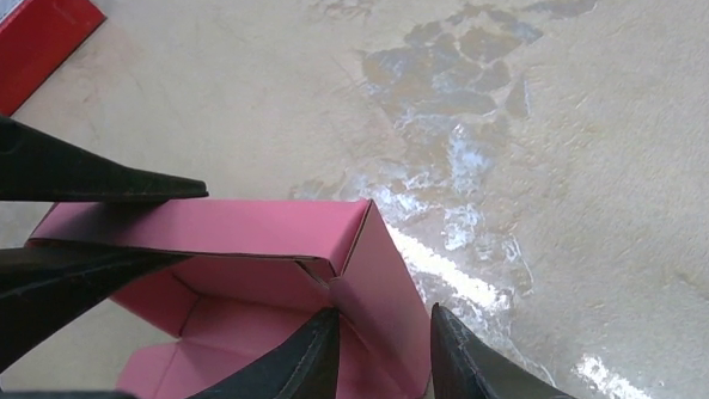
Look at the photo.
Can you tell me the distance from the gripper's fingers to the paper box seen at (x=44, y=18) (inches)? Leave out the unit.
15.1
